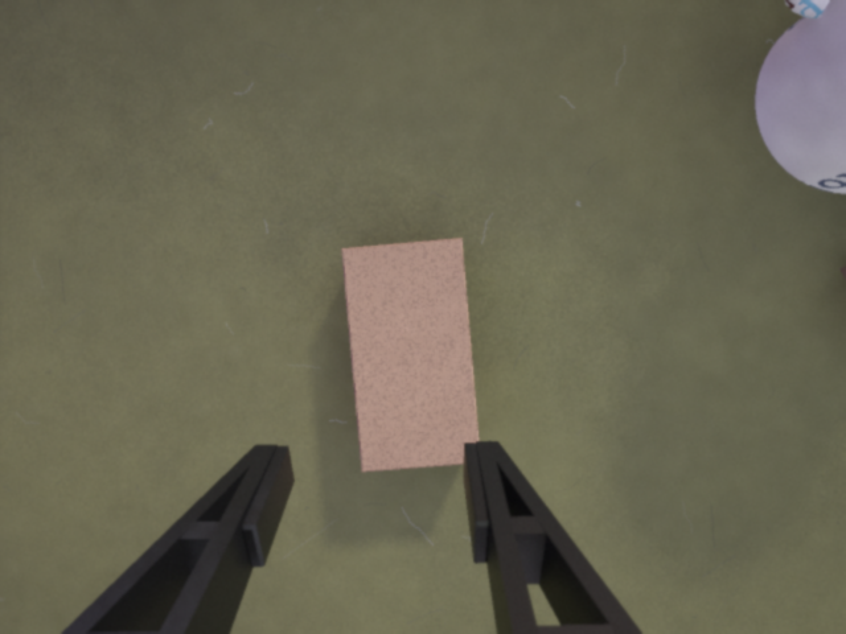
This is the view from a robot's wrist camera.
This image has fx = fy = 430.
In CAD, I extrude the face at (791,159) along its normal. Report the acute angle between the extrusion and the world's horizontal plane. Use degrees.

1°.

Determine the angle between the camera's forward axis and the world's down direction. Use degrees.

2°.

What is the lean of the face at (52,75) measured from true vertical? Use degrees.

90°.

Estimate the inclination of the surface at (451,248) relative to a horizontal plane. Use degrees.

0°.

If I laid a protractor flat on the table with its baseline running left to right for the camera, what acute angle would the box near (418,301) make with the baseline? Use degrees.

85°.

